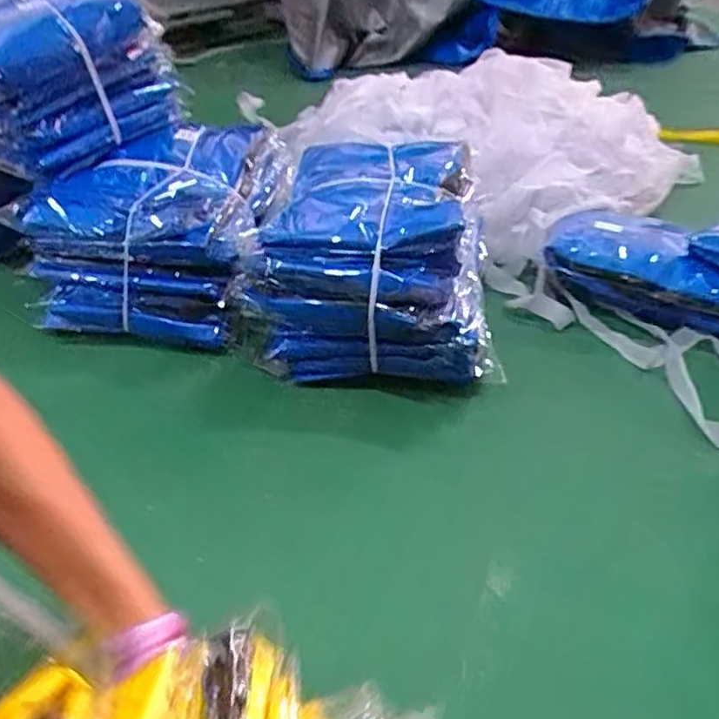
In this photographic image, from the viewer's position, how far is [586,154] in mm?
1209

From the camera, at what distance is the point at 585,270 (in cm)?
97.8

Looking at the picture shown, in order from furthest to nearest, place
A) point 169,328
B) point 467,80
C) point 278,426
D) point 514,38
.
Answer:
1. point 514,38
2. point 467,80
3. point 169,328
4. point 278,426

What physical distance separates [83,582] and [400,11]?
214.9cm

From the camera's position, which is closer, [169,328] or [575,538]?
[575,538]

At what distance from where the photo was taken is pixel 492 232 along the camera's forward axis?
115.9 centimetres

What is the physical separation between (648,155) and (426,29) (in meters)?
1.139

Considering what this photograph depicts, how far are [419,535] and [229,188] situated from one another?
1.724ft

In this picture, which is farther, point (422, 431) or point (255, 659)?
point (422, 431)

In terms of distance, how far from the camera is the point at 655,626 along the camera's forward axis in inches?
24.64

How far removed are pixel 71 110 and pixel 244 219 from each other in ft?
0.908

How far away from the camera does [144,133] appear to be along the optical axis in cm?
101.6

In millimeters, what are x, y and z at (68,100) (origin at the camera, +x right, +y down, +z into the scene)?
(-389, -346, 899)

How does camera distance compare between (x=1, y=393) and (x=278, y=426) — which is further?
(x=278, y=426)

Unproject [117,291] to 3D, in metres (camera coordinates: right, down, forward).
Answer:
(-0.322, -0.091, 0.894)

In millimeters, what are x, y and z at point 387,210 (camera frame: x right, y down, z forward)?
(35, -187, 839)

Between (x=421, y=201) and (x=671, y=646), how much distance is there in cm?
54.6

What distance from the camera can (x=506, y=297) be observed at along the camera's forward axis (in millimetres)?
1055

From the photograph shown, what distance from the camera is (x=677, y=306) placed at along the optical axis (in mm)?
959

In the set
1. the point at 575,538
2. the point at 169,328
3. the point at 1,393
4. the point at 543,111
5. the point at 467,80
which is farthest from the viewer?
the point at 467,80

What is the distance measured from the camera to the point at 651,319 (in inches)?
39.02

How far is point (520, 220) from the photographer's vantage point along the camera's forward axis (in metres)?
1.120

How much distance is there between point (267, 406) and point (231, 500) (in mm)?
122
